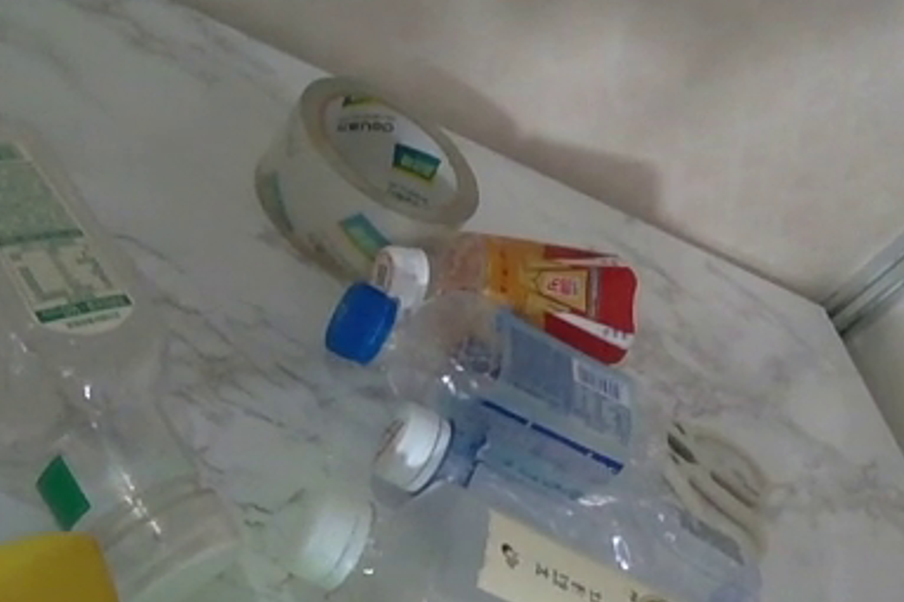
Input: With a left-right mirroring error, which side of the gripper would the white cap near (416,445) show up on in the camera image, right or left?
Output: Right
Input: If you slide a sheet of paper down over the printed photo from its top edge, which of the tape roll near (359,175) or the white cap near (416,445) gets hidden first?
Output: The tape roll
Input: To nudge the tape roll with the gripper, which way should the gripper head, right or left, from the camera's view?
Output: Left
